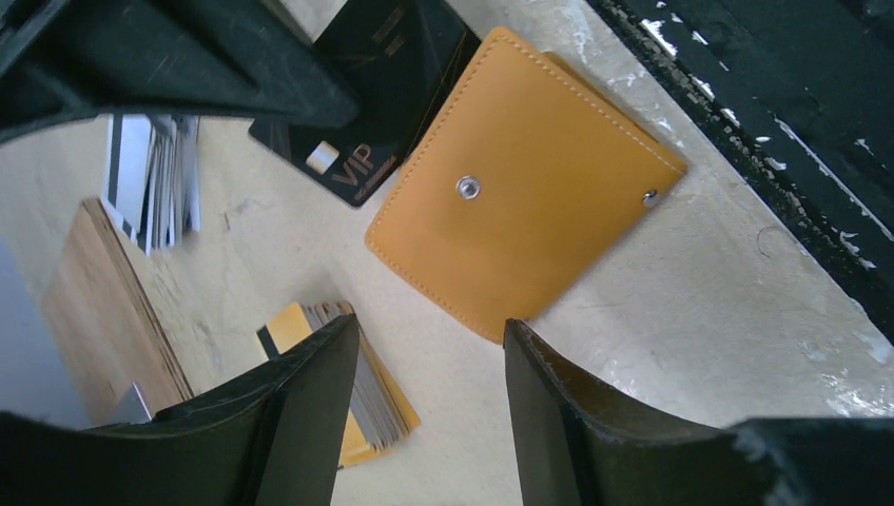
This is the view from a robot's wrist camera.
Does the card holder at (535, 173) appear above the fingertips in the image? yes
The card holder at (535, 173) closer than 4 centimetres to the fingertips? no
